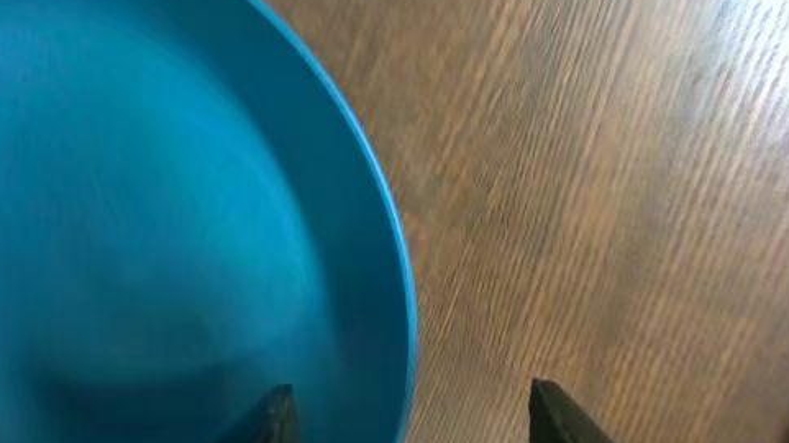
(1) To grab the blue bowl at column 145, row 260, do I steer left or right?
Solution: Left
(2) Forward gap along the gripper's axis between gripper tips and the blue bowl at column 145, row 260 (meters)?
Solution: 0.08 meters
